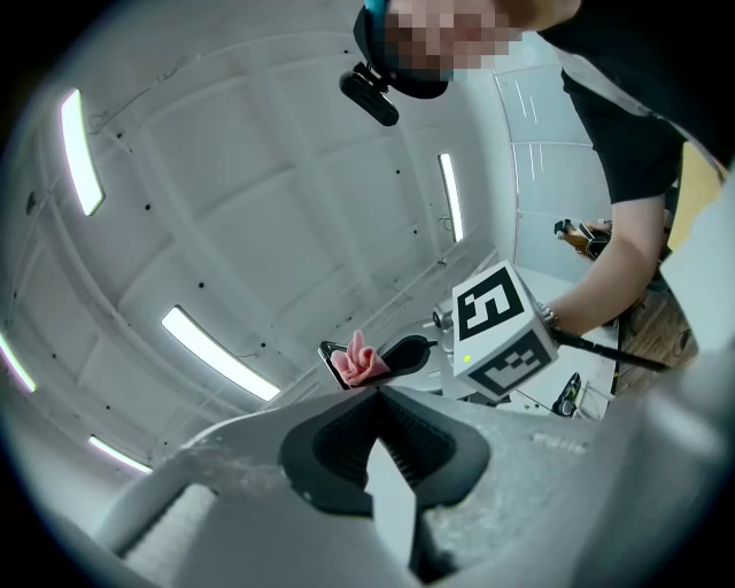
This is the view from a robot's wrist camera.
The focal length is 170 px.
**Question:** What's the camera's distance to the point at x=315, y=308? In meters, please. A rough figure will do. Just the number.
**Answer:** 2.3

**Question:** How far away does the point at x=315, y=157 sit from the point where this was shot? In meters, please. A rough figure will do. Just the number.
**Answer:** 1.6

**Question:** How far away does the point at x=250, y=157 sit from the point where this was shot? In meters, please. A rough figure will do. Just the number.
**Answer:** 1.3

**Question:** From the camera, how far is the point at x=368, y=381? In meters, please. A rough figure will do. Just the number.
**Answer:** 0.2

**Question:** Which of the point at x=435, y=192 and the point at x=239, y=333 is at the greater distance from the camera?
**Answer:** point at x=435, y=192

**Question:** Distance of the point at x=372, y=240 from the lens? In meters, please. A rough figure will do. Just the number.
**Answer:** 2.5

